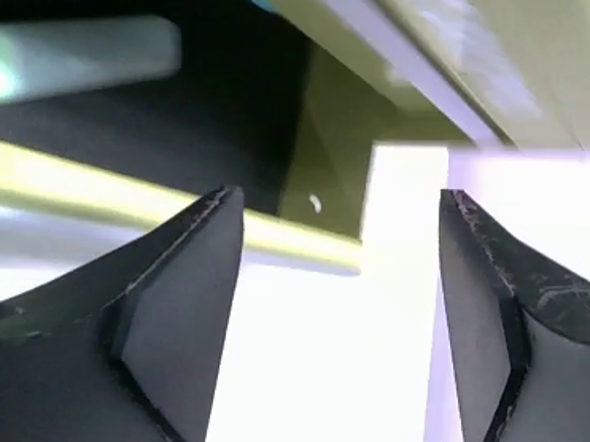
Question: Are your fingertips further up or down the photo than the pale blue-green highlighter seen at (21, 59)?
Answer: Down.

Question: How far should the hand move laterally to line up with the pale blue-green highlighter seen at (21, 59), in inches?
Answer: Left: 4.3 in.

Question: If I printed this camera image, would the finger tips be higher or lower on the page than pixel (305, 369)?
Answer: Higher.

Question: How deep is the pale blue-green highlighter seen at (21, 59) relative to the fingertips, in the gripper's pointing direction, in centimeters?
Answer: 6.9 cm.

